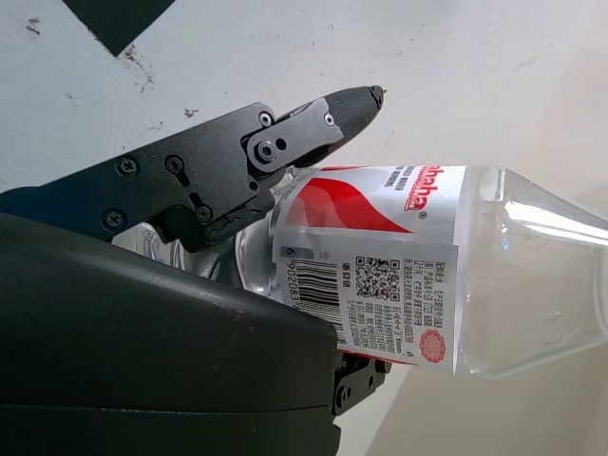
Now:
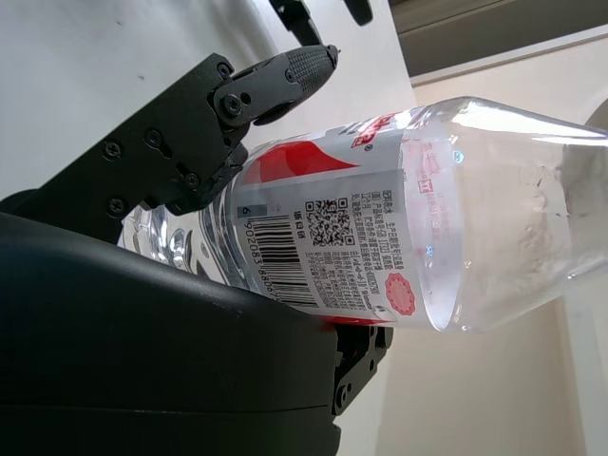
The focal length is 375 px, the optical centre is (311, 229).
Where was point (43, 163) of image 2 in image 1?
out of view
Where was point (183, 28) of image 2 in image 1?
out of view
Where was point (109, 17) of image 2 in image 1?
out of view
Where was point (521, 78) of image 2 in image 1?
out of view
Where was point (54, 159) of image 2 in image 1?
out of view
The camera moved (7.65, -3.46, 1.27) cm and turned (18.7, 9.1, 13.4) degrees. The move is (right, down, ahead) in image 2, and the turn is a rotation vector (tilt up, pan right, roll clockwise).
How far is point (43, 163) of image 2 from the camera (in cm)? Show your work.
Same point in image 1: out of view, so can't triangulate
Depth ≈ 18.7 cm
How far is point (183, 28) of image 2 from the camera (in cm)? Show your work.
Same point in image 1: out of view, so can't triangulate
Depth ≈ 25.9 cm
